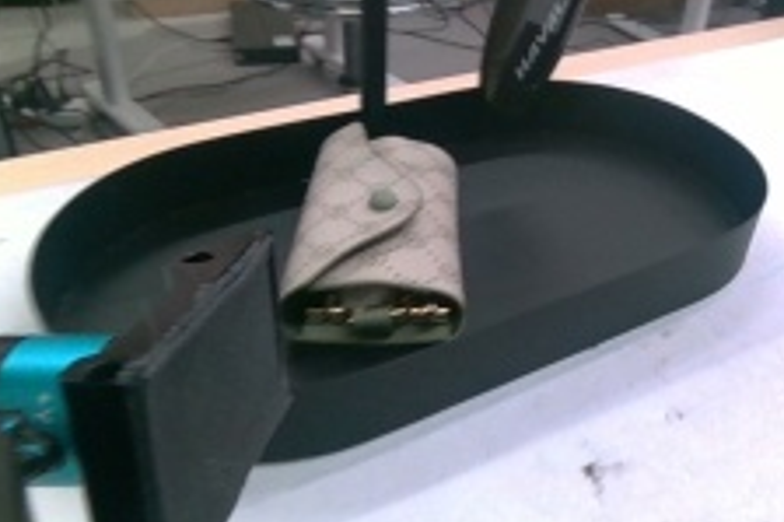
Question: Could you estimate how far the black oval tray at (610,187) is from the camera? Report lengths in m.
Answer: 0.371 meters.

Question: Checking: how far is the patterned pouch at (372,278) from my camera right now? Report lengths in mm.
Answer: 250 millimeters.

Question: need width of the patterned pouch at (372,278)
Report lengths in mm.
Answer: 57 millimeters.

